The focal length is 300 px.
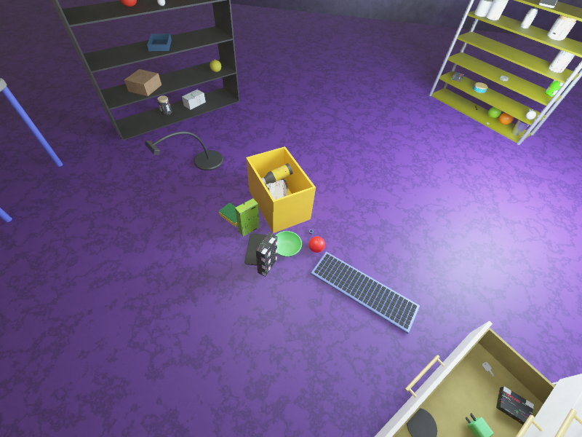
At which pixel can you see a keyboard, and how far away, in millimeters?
(367, 291), 1208 millimeters

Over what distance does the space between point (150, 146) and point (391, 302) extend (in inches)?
49.20

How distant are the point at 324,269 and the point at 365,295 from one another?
7.65 inches

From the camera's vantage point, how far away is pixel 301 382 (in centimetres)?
100.8

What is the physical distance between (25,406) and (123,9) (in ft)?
5.42

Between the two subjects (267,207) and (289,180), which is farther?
(289,180)

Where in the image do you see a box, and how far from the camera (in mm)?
(247, 217), 1286 mm

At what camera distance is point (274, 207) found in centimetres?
124.2

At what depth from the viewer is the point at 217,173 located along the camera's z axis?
1611 mm

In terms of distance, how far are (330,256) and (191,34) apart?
152.5 centimetres

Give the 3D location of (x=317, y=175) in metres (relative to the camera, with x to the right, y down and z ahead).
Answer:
(0.147, -0.239, 1.643)

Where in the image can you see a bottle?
[278,174]

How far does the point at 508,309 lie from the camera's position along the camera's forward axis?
1208 mm

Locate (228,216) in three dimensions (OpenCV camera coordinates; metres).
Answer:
(-0.291, -0.009, 1.391)

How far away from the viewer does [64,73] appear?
217.4 centimetres

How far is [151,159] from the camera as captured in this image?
1.65 m

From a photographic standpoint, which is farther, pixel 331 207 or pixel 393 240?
pixel 331 207

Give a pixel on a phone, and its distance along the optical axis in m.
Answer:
(252, 247), 1.320 m

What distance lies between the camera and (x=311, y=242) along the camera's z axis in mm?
1295

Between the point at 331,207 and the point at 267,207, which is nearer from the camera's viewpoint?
the point at 267,207

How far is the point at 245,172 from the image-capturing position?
162.9cm
